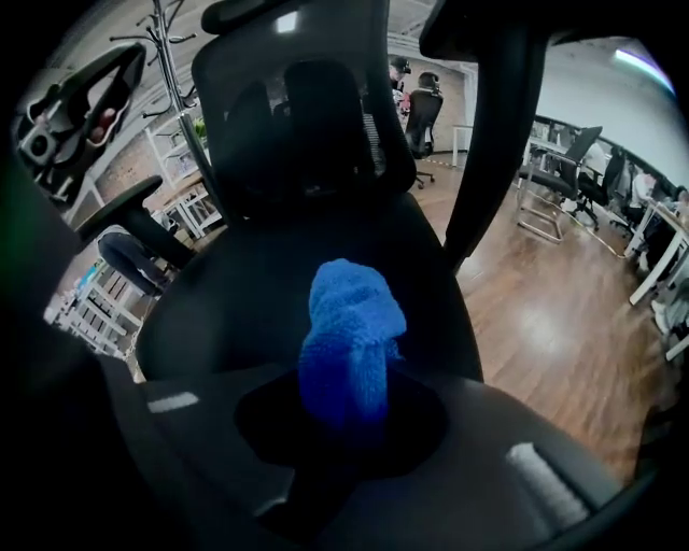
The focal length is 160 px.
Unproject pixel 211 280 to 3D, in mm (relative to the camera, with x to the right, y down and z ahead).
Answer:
(-245, 11, 249)

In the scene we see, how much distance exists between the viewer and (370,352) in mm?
66

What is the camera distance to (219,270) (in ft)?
0.857

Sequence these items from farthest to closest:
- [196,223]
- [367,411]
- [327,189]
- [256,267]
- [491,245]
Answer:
[196,223] → [491,245] → [327,189] → [256,267] → [367,411]

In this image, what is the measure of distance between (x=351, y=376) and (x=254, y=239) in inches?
13.05

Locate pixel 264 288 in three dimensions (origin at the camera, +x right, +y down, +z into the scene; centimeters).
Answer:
(-11.6, 2.1, 21.7)

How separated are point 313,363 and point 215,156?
463mm

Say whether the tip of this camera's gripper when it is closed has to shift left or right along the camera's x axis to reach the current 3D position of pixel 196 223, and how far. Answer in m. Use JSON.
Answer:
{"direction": "left", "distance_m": 2.450}

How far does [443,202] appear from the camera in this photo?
1467 millimetres

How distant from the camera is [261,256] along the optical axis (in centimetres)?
26.6

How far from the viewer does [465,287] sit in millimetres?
710

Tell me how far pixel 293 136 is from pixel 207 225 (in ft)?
9.614

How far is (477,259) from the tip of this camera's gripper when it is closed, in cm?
108.1

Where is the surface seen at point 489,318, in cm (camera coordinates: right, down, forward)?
(63.4, 19.4, 57.0)

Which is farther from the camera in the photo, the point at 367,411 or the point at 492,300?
the point at 492,300

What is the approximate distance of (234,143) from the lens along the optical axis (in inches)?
9.79

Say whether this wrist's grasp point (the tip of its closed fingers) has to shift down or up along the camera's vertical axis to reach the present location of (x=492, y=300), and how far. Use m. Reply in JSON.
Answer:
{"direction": "down", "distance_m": 0.075}

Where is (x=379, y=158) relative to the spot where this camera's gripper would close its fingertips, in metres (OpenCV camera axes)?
(0.074, -0.284, 0.176)

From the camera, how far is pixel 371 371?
65 millimetres

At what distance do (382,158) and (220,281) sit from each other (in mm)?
382

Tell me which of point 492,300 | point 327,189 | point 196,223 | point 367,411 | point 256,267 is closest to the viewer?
point 367,411

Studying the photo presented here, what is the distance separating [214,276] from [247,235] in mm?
119

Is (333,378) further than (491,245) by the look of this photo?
No

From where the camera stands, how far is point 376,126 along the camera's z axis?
23.1 centimetres

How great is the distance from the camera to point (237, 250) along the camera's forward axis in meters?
0.294

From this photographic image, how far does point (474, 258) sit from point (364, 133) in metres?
0.963

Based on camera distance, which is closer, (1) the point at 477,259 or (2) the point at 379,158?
(2) the point at 379,158
